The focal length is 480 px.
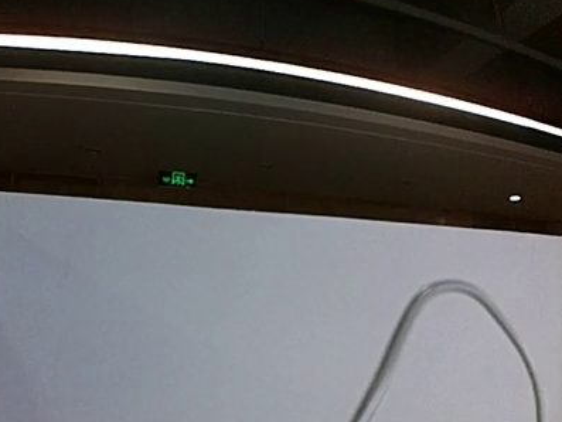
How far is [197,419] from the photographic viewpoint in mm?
657

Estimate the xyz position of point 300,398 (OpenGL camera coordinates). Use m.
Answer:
(0.031, -0.294, -0.709)

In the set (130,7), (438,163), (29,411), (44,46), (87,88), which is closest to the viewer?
(29,411)

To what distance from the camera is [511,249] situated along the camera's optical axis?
891 mm

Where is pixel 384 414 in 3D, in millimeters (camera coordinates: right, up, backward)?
(174, -343, -745)

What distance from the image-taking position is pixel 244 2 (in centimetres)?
229.6

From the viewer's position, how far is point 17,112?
2.745 meters

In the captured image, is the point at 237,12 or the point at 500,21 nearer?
the point at 500,21

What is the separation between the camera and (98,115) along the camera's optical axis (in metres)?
2.821

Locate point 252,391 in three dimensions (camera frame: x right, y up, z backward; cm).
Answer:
(-4.4, -27.4, -69.1)

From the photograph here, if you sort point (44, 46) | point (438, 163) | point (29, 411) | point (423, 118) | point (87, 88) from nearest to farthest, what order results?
point (29, 411)
point (44, 46)
point (87, 88)
point (423, 118)
point (438, 163)

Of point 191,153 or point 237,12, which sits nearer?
point 237,12

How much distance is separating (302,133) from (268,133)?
0.215m

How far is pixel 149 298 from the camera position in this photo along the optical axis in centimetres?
67.2

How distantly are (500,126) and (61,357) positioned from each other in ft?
9.366

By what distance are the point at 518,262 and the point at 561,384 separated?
1.002 ft

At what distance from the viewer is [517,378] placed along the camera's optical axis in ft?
2.763

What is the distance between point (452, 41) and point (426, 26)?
0.191 m

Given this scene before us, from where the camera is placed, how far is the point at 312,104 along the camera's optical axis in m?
2.678

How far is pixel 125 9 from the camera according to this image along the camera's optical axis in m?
2.320

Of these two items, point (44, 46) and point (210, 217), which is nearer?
point (210, 217)

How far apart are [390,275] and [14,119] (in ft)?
9.580

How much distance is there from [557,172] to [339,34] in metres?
2.050
